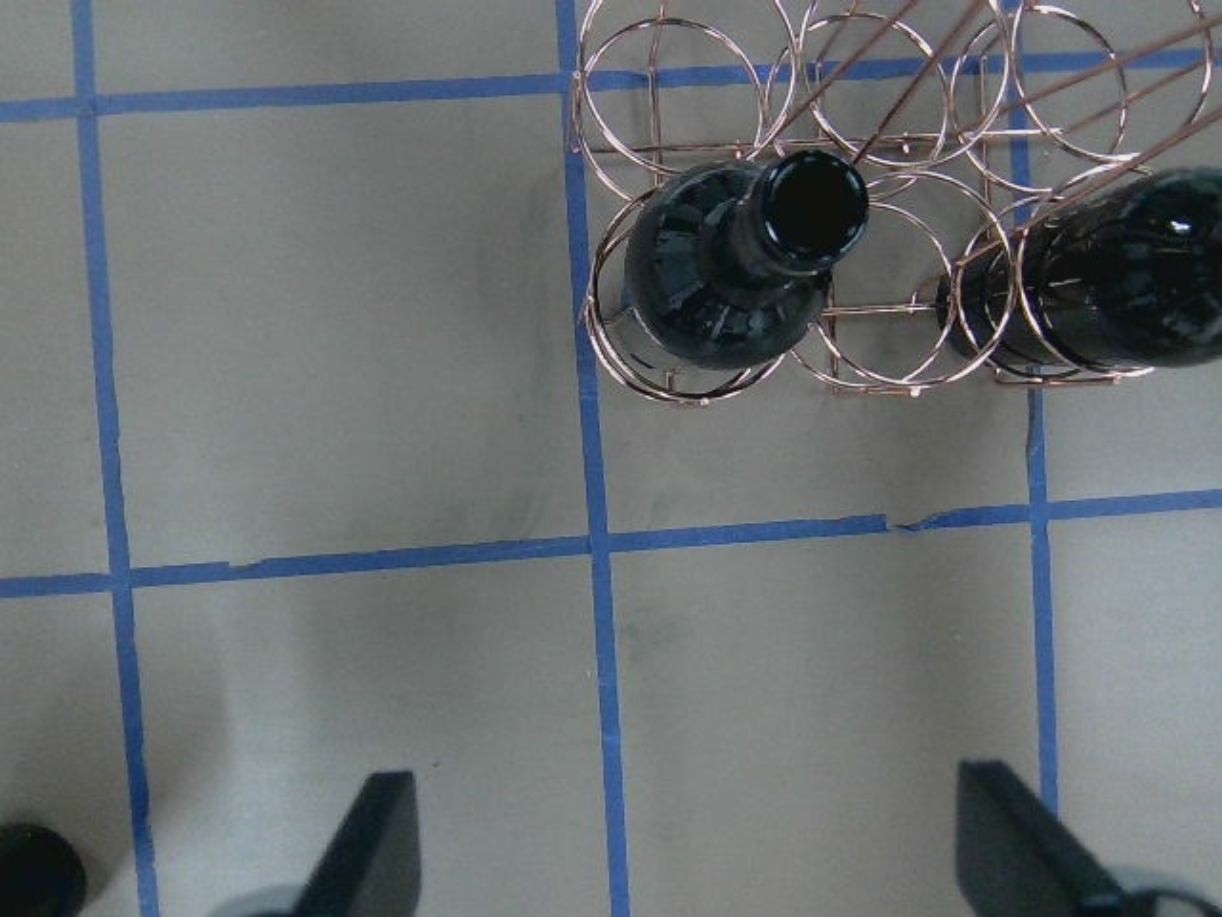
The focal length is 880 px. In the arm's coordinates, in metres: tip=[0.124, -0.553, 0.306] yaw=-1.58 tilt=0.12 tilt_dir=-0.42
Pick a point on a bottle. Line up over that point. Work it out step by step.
Bottle: pixel (760, 224)
Going straight down, the gripper lands at: (611, 582)
Gap right in the image ~ 0.026 m
Gap up in the image ~ 0.115 m
Image right, in the arm's axes = (cos(yaw), sin(yaw)) = (cos(-1.58), sin(-1.58)) = (-0.009, -1.000)
Image up, in the arm's axes = (-sin(yaw), cos(yaw)) = (1.000, -0.009)
Move = gap right * image right + gap up * image up = 0.026 * (-0.009, -1.000) + 0.115 * (1.000, -0.009) = (0.115, -0.027) m
Target = tip + move = (0.124, -0.553) + (0.115, -0.027) = (0.239, -0.580) m
Length of the move = sqrt(0.115**2 + (-0.027)**2) = 0.118 m
Lined up to begin with (within 0.02 m)? 0.118 >= 0.02, so no
